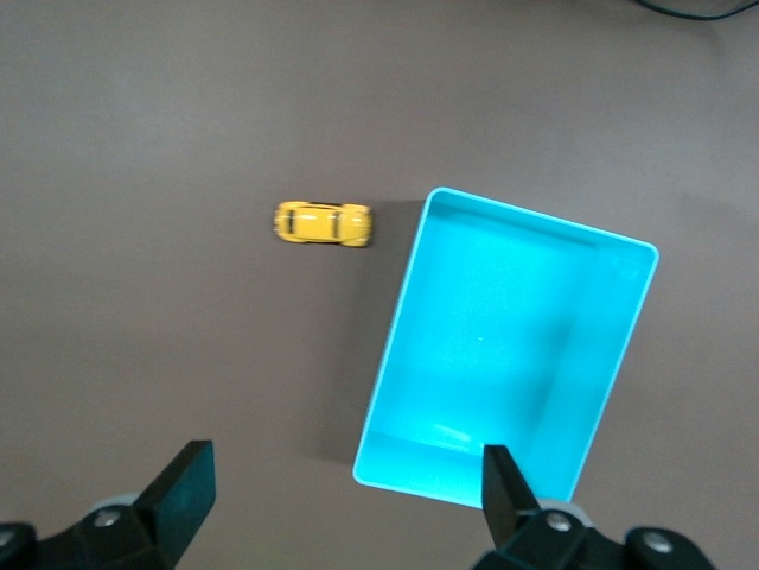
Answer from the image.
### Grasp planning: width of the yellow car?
Around 0.04 metres.

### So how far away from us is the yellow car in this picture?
Around 0.51 metres.

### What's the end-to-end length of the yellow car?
Around 0.11 metres.

